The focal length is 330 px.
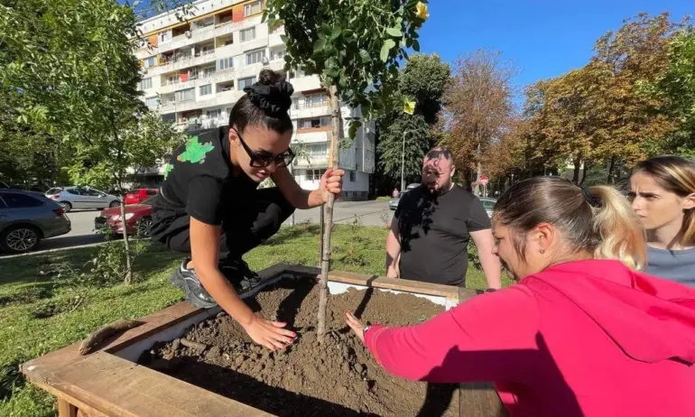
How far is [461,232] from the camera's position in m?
2.88

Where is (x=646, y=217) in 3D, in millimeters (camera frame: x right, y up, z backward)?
(2121, -67, -2352)

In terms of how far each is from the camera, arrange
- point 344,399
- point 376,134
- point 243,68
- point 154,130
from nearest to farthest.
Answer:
point 344,399, point 154,130, point 243,68, point 376,134

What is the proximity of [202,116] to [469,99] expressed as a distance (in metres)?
27.4

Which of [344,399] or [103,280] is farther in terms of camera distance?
[103,280]

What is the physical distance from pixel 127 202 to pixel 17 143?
7.46 meters

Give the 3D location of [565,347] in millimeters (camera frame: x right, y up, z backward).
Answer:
(559, -358, -851)

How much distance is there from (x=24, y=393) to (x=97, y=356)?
150 centimetres

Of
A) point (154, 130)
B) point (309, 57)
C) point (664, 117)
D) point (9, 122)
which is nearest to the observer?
point (309, 57)

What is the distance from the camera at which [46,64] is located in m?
3.72

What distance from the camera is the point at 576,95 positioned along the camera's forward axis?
54.4ft

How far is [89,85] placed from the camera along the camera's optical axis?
391cm

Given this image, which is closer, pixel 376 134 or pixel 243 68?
pixel 243 68

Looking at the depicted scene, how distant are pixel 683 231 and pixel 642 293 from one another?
2154mm

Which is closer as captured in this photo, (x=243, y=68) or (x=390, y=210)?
(x=390, y=210)

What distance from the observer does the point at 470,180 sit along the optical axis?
30.0 metres

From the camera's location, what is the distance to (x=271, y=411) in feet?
4.33

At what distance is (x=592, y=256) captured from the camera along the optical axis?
1.12 m

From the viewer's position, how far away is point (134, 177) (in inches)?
203

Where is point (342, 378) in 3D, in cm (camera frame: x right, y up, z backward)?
(-2, -82, -159)

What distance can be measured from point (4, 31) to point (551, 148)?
2114cm

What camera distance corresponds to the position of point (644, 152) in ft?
43.9

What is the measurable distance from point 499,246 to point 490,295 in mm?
387
